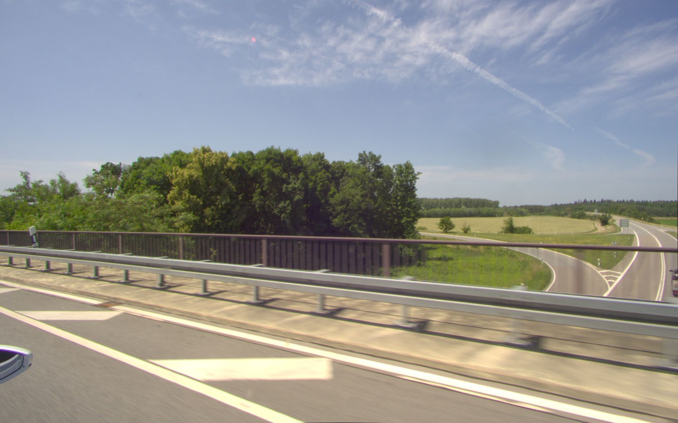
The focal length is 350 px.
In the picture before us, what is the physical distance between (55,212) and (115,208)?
750 cm

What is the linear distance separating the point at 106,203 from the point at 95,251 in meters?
10.8

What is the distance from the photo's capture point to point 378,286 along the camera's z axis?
34813 millimetres

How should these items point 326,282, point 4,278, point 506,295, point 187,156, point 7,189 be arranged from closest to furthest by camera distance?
1. point 4,278
2. point 7,189
3. point 506,295
4. point 326,282
5. point 187,156

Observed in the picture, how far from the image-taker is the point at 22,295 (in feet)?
23.1

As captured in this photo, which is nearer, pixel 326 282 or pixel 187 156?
pixel 326 282

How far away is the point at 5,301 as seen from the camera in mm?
6460

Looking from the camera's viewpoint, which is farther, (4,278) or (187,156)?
(187,156)

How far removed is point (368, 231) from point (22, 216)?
36.3 m

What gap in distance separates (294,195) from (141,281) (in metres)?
27.5

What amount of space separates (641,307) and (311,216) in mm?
35230

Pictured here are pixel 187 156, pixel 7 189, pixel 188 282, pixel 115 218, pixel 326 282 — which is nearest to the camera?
pixel 188 282

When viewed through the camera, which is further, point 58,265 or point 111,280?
point 58,265

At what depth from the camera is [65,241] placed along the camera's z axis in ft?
37.3

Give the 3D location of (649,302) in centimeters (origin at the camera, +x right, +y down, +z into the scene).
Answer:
(2714, 714, 3034)

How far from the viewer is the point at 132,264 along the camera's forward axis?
7.17 m

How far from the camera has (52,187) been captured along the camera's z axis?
25.7 meters

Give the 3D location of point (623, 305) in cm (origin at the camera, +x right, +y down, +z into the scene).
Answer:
(2431, 718, 2966)

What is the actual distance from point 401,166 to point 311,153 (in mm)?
15196

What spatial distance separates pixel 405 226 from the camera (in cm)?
5670

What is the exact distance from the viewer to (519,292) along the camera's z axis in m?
34.8

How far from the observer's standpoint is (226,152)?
118 ft

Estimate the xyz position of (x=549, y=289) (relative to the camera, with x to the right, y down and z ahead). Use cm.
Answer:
(2217, 724, 3649)
